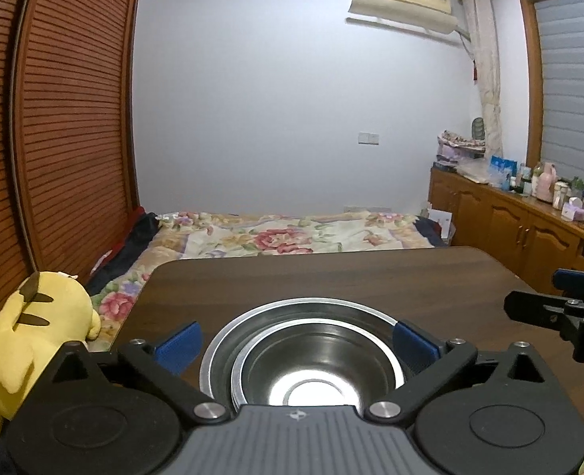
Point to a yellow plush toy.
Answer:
(37,329)

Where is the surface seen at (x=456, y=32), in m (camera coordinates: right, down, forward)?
(1.400, -1.815, 1.830)

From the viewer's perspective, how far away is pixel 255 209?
2261 millimetres

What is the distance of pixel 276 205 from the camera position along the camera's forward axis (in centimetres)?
226.6

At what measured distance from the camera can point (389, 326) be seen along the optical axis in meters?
0.244

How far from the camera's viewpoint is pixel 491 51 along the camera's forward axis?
155.2cm

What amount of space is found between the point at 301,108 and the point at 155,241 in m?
1.434

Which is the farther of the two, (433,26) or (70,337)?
(433,26)

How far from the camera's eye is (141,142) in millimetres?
1988

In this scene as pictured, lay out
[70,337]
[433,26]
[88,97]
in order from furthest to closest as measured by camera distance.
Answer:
[433,26] > [88,97] > [70,337]

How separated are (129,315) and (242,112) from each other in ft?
6.318

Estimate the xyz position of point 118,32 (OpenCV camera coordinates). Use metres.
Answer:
(-0.742, -0.889, 0.884)

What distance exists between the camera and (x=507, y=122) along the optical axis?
66.44 inches

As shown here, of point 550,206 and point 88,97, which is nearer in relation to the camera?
point 88,97

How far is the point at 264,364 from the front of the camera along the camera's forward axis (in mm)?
231

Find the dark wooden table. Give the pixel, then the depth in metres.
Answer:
[336,280], 0.459 metres

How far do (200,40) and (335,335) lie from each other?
89.52 inches

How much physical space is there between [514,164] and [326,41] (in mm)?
1606

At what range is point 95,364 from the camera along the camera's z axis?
0.071 metres

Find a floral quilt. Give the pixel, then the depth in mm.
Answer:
(289, 237), 1339 mm
